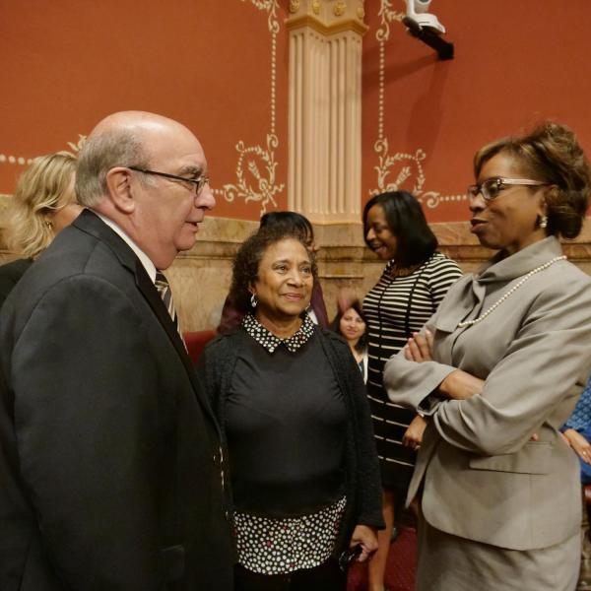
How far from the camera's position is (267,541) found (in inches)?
60.2

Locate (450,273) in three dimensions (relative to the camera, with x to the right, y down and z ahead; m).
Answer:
(0.66, -0.09, 2.27)

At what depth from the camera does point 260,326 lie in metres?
1.73

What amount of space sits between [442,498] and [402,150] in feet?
9.21

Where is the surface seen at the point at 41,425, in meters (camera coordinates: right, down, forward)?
(-0.36, 0.18, 0.76)

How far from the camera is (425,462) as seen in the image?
55.2 inches

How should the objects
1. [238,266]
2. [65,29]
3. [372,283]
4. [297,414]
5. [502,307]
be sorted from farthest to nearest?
[372,283]
[65,29]
[238,266]
[297,414]
[502,307]

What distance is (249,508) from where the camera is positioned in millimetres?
1549

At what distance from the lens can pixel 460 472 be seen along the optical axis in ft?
4.32

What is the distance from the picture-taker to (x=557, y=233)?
4.52 ft

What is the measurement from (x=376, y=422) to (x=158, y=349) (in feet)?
5.83

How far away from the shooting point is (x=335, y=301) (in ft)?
12.5

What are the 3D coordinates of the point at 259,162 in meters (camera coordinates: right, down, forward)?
(-0.23, -0.87, 3.46)

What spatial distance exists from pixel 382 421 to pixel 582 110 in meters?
2.11

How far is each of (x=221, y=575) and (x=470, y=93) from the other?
10.5 ft

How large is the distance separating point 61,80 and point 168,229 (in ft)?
5.98

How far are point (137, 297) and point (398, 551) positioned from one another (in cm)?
246

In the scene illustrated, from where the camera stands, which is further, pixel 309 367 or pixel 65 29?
pixel 65 29

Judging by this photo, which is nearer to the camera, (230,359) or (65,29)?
(230,359)

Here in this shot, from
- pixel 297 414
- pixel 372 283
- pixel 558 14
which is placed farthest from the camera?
pixel 372 283

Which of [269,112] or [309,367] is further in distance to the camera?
[269,112]

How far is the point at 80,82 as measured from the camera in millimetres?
2477

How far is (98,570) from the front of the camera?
773mm
